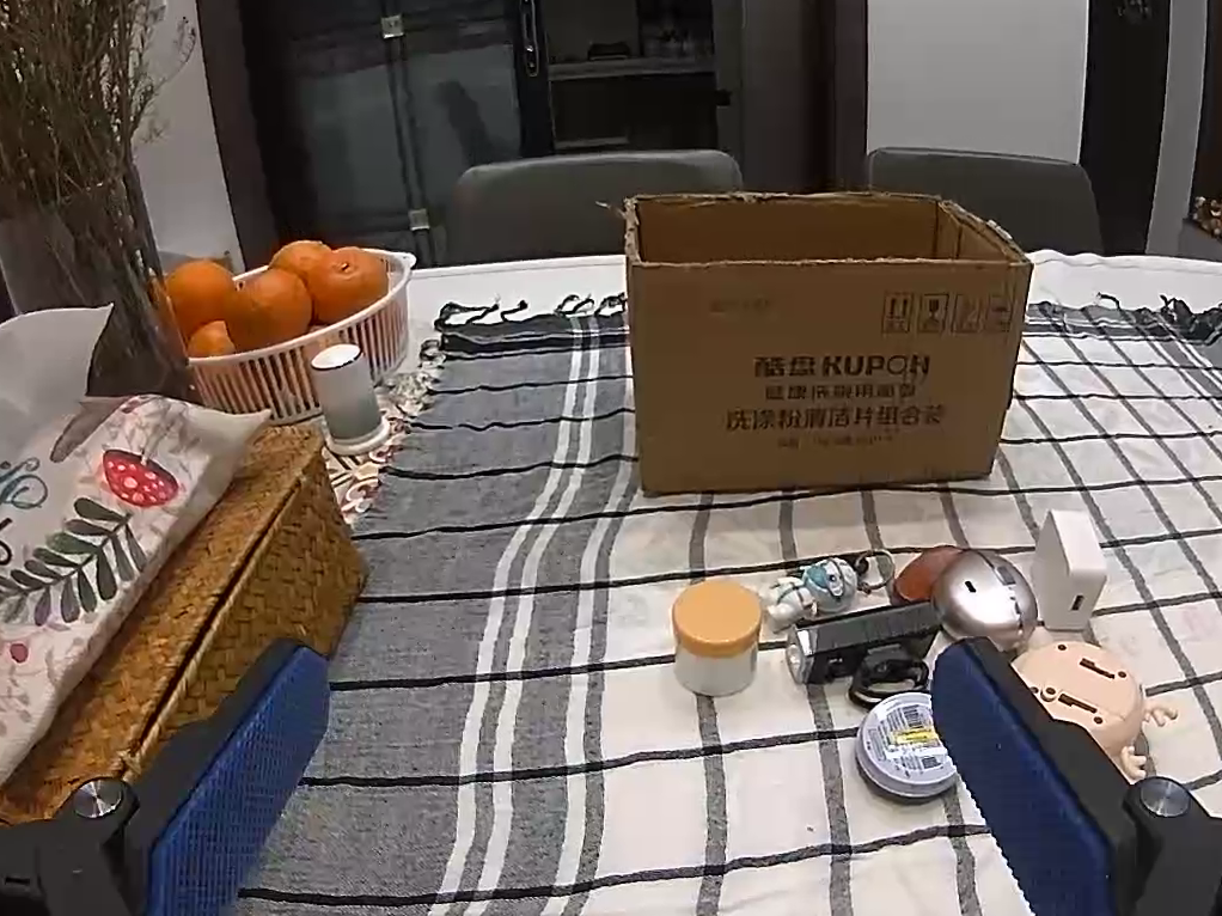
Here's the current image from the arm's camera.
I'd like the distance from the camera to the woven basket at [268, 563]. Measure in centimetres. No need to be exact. roughly 30 cm
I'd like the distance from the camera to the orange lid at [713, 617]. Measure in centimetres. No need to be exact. roughly 31 cm
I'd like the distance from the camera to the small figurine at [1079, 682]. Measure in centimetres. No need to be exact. roughly 26 cm
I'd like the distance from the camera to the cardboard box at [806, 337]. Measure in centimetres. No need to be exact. roughly 39 cm
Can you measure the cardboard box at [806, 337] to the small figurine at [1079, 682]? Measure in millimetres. roughly 225 mm
